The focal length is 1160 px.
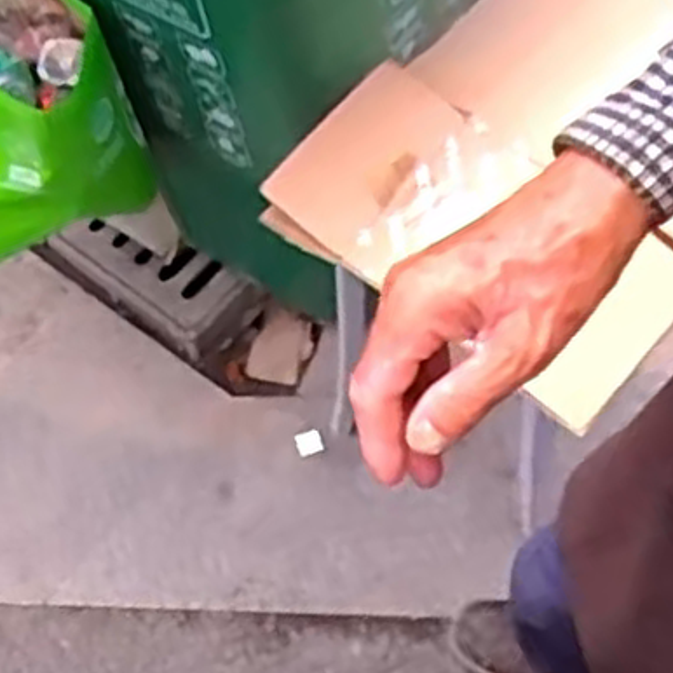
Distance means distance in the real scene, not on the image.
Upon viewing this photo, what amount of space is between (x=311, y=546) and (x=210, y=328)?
0.348 meters

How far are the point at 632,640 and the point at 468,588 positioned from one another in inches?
28.40

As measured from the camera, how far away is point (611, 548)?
74.5 centimetres

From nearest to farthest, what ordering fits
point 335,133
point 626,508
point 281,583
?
point 626,508
point 335,133
point 281,583

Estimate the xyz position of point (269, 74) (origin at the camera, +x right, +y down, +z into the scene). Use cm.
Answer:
(-6.7, -25.7, 113.9)

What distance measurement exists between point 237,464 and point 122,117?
0.492 m

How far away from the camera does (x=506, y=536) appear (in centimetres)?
143.0

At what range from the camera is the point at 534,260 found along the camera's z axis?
0.467 meters

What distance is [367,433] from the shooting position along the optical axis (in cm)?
49.0

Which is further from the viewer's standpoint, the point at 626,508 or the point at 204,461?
the point at 204,461

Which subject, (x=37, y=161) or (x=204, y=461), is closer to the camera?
(x=37, y=161)

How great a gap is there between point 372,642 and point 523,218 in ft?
3.181

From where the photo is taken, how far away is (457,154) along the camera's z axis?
108.7 centimetres

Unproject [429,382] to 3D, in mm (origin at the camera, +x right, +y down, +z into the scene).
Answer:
(37, 19, 491)

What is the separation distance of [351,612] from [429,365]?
37.75 inches

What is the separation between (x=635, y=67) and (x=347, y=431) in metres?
0.574

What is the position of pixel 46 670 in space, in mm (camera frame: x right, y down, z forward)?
(-346, 400, 1346)

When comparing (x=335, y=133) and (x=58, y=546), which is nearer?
(x=335, y=133)

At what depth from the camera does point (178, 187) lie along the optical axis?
5.075 feet

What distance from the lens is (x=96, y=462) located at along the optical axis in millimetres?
1476

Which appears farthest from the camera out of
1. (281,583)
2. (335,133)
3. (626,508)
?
(281,583)

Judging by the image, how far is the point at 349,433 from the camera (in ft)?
4.899

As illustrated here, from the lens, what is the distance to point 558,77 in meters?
1.126
